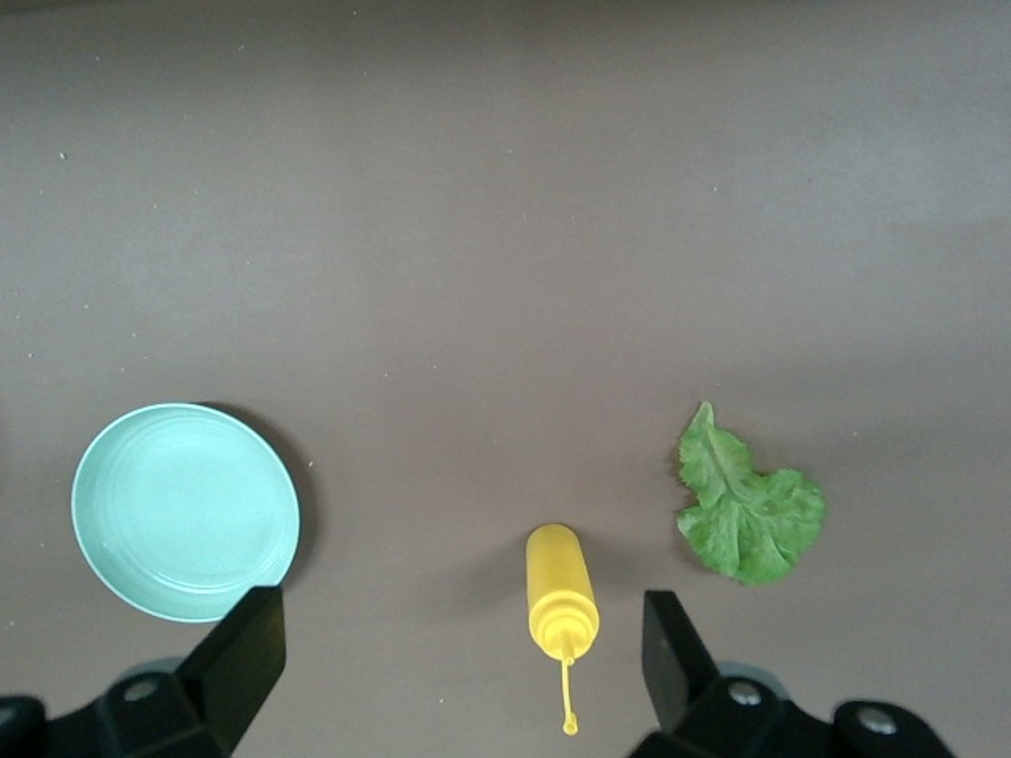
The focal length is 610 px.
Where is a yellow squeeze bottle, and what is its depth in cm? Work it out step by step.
Position in the image: (559, 592)
Edges: (531, 631), (597, 626)
Span in the image = sqrt((597 - 531)**2 + (631 - 626)**2) = 66 px
Actual span ~ 4.5 cm
Distance from the camera = focal length * actual span / span in the image = 610 * 4.5 / 66 = 41.6 cm
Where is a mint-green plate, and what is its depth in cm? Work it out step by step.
Position in the image: (184, 506)
Edges: (92, 565), (275, 453)
Span in the image = sqrt((275 - 92)**2 + (565 - 453)**2) = 215 px
Actual span ~ 19.5 cm
Distance from the camera = focal length * actual span / span in the image = 610 * 19.5 / 215 = 55.3 cm
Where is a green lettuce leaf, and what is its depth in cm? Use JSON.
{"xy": [752, 521], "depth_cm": 53.3}
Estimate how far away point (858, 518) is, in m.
0.541
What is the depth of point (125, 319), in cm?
52.5
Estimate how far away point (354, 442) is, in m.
0.538
